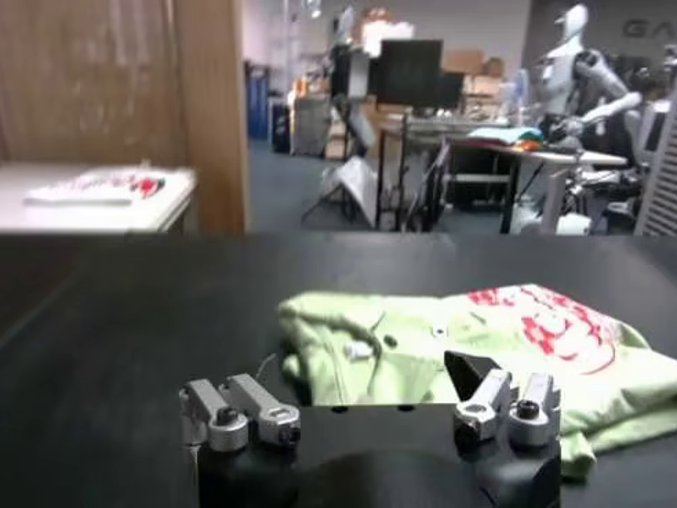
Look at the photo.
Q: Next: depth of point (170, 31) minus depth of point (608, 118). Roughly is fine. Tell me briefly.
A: Roughly -1.3 m.
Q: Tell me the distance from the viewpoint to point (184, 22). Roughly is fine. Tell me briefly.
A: It's 1.3 m away.
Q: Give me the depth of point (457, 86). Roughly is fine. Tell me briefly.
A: I'd estimate 4.1 m.
